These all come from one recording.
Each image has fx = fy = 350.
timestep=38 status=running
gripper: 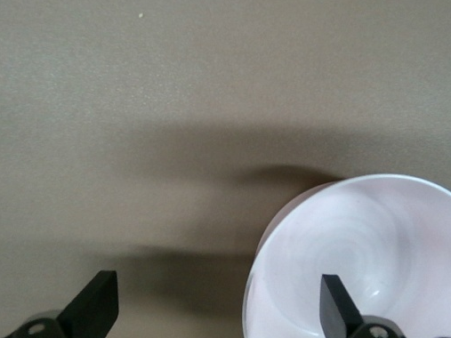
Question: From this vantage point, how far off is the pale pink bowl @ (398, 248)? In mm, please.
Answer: ~193 mm

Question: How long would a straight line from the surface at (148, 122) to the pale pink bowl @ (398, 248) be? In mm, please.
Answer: ~156 mm

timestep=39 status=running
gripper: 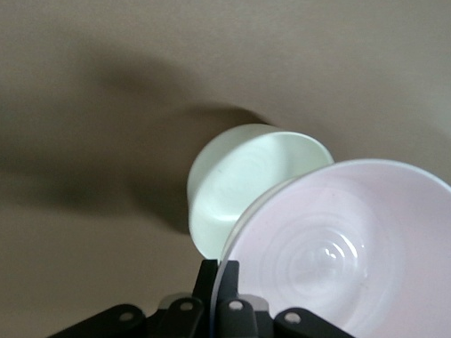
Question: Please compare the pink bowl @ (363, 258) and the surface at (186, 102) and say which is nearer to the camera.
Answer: the pink bowl @ (363, 258)

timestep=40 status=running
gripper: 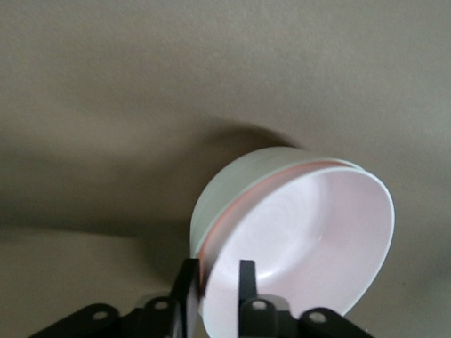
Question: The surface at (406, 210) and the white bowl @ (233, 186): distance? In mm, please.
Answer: ~171 mm

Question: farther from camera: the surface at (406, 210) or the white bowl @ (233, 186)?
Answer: the surface at (406, 210)

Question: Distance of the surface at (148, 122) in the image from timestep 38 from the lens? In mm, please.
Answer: ~178 mm

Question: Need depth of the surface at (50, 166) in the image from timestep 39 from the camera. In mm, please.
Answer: ~222 mm

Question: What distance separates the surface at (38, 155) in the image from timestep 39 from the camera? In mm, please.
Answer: ~217 mm

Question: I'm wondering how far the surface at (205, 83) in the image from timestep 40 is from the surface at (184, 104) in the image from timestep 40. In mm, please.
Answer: ~15 mm

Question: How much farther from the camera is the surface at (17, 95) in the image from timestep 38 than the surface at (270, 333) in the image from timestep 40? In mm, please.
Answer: 71 mm

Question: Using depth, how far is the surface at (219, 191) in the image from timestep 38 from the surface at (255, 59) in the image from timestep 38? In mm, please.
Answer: ~72 mm

